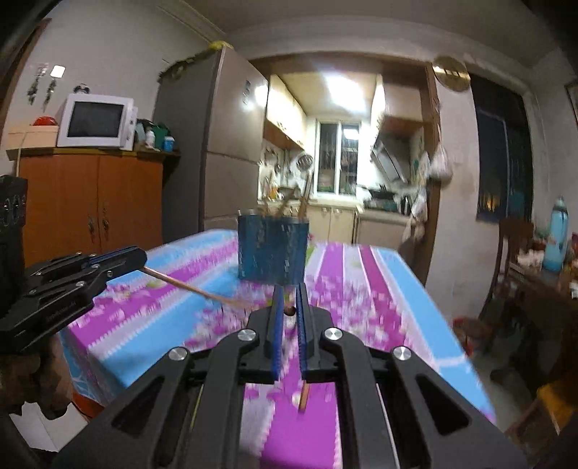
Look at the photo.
Distance of the spot at pixel 257,225 from the lens, in mm? Leave out the unit.
421
Tell me how far into the scene the spot at pixel 278,387 sits, measured from the camera. Give it in mm. Leave out the unit.
194
distance camera the spot at pixel 147,106
Give it in mm. Leave out the unit.
1090
